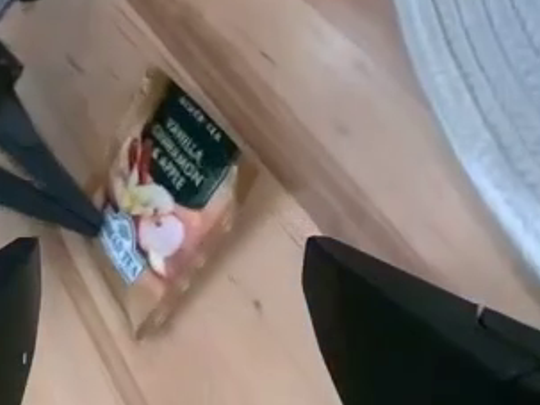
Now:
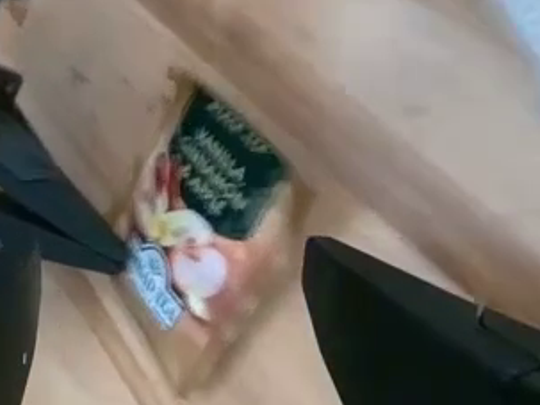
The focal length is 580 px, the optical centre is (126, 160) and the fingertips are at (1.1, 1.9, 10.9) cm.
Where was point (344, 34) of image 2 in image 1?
[296, 61]
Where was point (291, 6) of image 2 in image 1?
[256, 30]
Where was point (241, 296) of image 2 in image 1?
[193, 256]
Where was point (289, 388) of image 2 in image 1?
[224, 334]
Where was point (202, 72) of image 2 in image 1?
[176, 73]
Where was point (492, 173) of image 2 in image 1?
[390, 186]
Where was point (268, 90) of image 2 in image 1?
[228, 95]
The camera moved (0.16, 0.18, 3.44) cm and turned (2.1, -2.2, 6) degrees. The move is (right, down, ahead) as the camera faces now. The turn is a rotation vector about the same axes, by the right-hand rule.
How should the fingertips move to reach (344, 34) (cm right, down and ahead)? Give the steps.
Match in image 1: (296, 61)
Lens distortion: small
Without the rotation = (296, 61) rotated by (-2.1, 2.2, -6) degrees = (309, 63)
Disparity in x = 309 − 344 = -35 px
Pixels from centre = 309 − 126 = 183 px
Depth = (focal length × move right − pixels from centre × move ahead) / disparity = (580 × 0.16 − 183 × 3.44) / (-35) = (92.8 − 629.52) / (-35) = -536.72 / (-35) = 15.3 cm
Right of the camera = (x − centre x) × depth / focal length = (344 − 126) × 15.3 / 580 = 5.8 cm
Down from the camera = (y − centre y) × depth / focal length = (34 − 160) × 15.3 / 580 = -3.3 cm
Offset = (right, down, depth) − fingertips = (5.8, -3.3, 15.3) − (1.1, 1.9, 10.9) = (4.7, -5.2, 4.4) cm
Would closing now pinch that exact spot? no
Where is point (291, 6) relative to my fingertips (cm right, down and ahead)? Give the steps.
Match in image 1: (256, 30)
Lens distortion: small
Without the rotation = (256, 30) rotated by (-2.1, 2.2, -6) degrees = (265, 37)
Disparity in y = 37 − 6 = 31 px
Pixels from centre = 37 − 160 = -123 px
Depth = (focal length × move down − pixels from centre × move ahead) / disparity = (580 × 0.18 − (-123) × 3.44) / 31 = (104.4 − (-423.12)) / 31 = 527.52 / 31 = 17.0 cm
Right of the camera = (x − centre x) × depth / focal length = (291 − 126) × 17.0 / 580 = 4.8 cm
Down from the camera = (y − centre y) × depth / focal length = (6 − 160) × 17.0 / 580 = -4.5 cm
Offset = (right, down, depth) − fingertips = (4.8, -4.5, 17.0) − (1.1, 1.9, 10.9) = (3.7, -6.4, 6.1) cm
Would closing now pinch that exact spot? no
